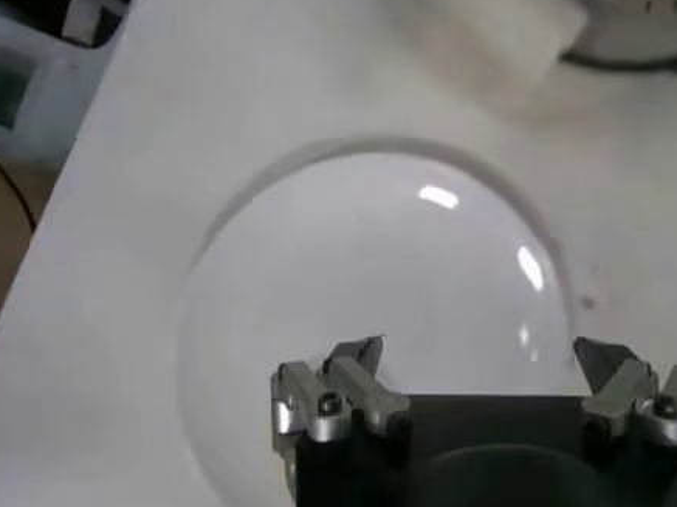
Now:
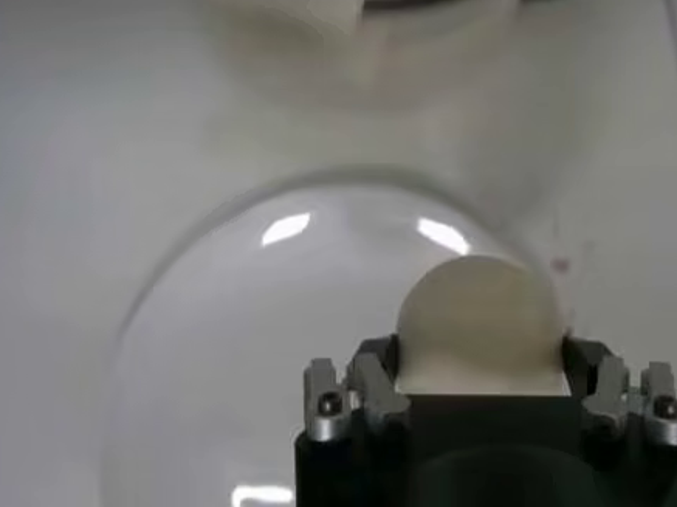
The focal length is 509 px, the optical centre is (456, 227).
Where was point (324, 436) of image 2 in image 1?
on the gripper
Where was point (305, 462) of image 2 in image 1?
on the gripper
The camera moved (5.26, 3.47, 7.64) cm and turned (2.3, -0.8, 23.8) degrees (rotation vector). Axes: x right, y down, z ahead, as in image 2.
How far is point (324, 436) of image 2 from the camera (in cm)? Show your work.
Match in image 1: it moves with the camera, so can't triangulate
Estimated depth: about 13.8 cm
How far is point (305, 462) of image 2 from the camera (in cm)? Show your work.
Match in image 1: it moves with the camera, so can't triangulate
Estimated depth: about 13.3 cm
